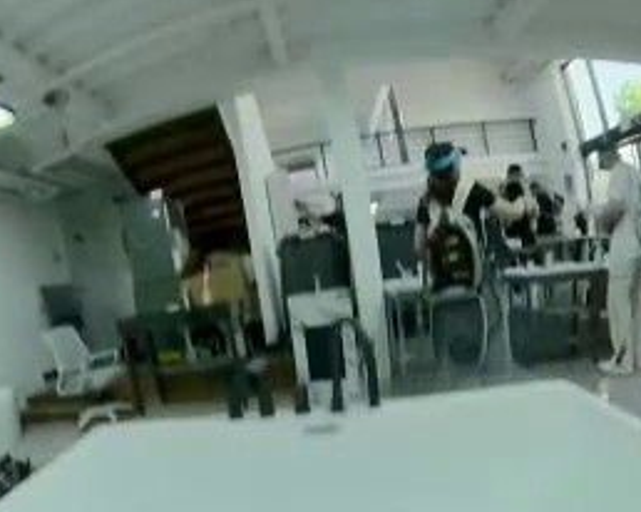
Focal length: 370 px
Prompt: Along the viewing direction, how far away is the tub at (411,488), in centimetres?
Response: Approx. 62.4 centimetres.

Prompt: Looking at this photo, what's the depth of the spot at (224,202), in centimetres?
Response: Approx. 471.2 centimetres.

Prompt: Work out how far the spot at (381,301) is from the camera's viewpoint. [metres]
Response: Approx. 3.206 metres.

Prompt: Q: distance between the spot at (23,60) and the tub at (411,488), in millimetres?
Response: Approx. 3270 millimetres.

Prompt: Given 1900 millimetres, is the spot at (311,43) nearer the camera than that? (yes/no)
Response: No.

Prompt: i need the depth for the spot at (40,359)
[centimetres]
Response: Approx. 337.2 centimetres.

